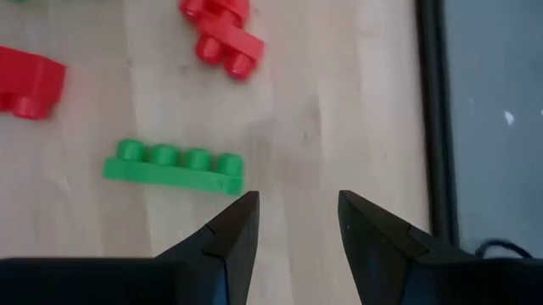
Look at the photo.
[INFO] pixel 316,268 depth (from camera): 0.29 m
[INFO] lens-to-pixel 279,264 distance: 0.29 m
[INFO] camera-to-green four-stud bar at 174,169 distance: 0.25 m
